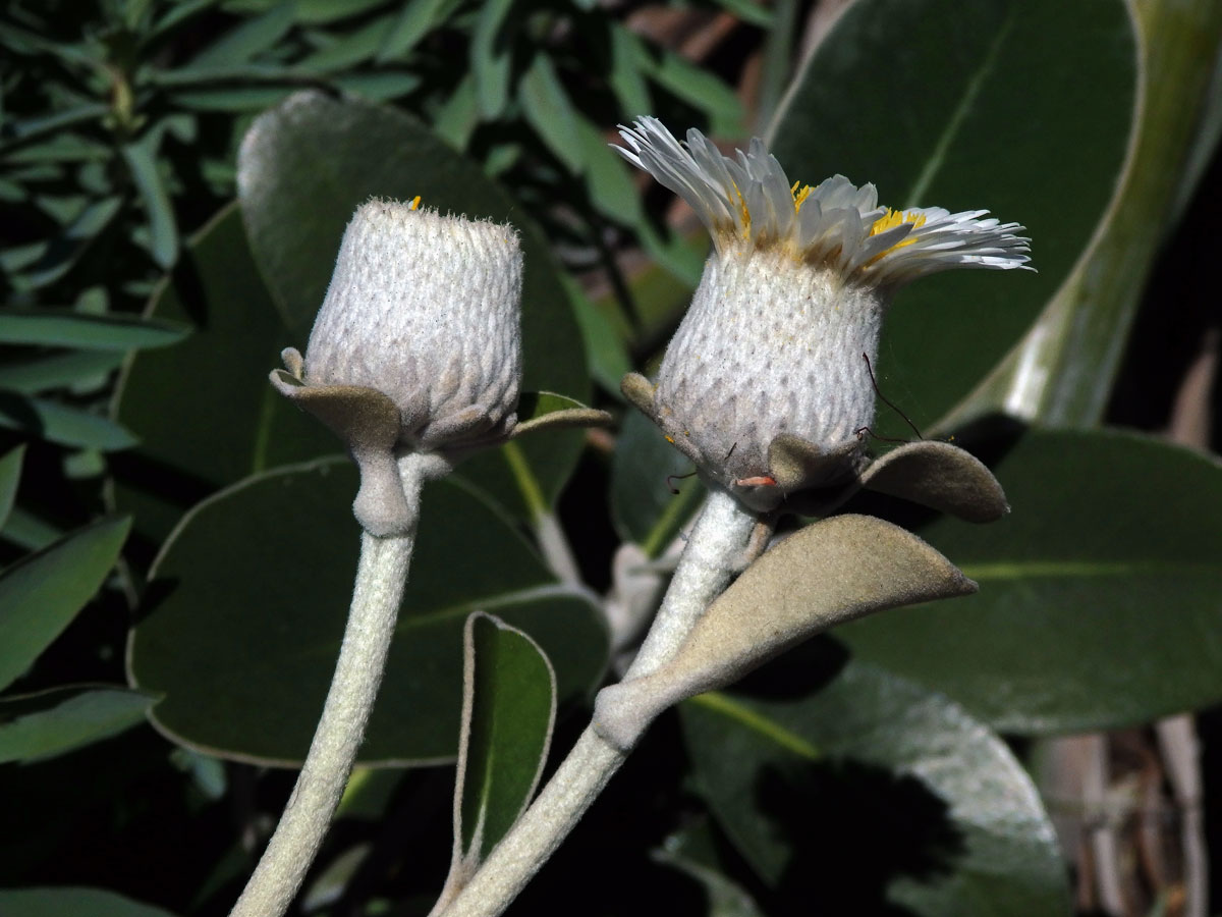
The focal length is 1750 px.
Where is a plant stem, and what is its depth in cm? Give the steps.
Position in the image: (697, 577)
Edges: (625, 680), (738, 503)
Size in the image = sqrt((738 - 625)^2 + (680 - 503)^2) = 210 px
Real size ≈ 2.0 cm
Depth = focal length * real size / size in the image = 1750 * 2.0 / 210 = 16.7 cm
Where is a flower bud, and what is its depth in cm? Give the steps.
Position in the image: (413, 344)
Edges: (369, 531), (445, 218)
Size in the image = sqrt((445 - 369)^2 + (531 - 218)^2) = 322 px
Real size ≈ 3.1 cm
Depth = focal length * real size / size in the image = 1750 * 3.1 / 322 = 16.8 cm
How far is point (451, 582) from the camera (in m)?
0.255
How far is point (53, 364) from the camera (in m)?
0.245
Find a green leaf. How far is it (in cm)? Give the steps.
Position in the image: (298, 622)
Edges: (133, 632), (592, 603)
Size in the image = sqrt((592 - 133)^2 + (632 - 603)^2) = 460 px
Real size ≈ 6.3 cm
Depth = focal length * real size / size in the image = 1750 * 6.3 / 460 = 24.0 cm
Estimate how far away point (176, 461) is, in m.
0.267
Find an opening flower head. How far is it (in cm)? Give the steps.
Position in the image: (787, 312)
Edges: (732, 491), (835, 176)
Size in the image = sqrt((835 - 732)^2 + (491 - 176)^2) = 331 px
Real size ≈ 3.2 cm
Depth = focal length * real size / size in the image = 1750 * 3.2 / 331 = 16.9 cm
